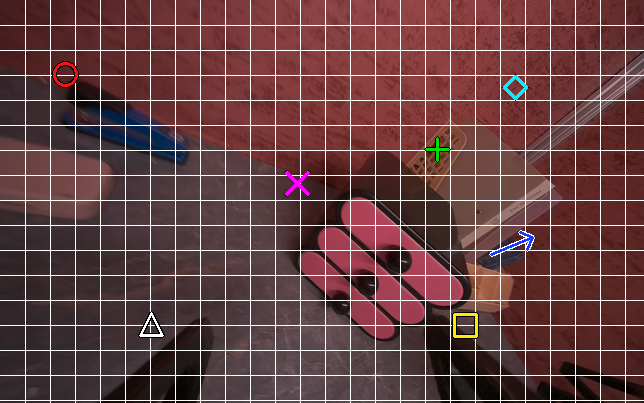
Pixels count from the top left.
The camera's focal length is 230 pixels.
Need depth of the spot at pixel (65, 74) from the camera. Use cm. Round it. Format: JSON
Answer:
{"value_cm": 36}
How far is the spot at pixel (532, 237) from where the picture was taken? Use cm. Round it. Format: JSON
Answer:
{"value_cm": 66}
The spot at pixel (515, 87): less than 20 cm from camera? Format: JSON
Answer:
{"value": false}
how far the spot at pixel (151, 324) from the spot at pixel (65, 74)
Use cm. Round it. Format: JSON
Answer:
{"value_cm": 41}
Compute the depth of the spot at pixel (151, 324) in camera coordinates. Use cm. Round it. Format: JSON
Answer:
{"value_cm": 23}
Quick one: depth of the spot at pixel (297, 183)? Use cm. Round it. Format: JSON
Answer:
{"value_cm": 53}
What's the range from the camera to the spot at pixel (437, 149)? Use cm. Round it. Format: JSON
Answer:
{"value_cm": 57}
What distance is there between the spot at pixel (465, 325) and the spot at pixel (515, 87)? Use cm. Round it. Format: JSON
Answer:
{"value_cm": 54}
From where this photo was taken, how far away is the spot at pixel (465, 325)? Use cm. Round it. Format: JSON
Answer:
{"value_cm": 54}
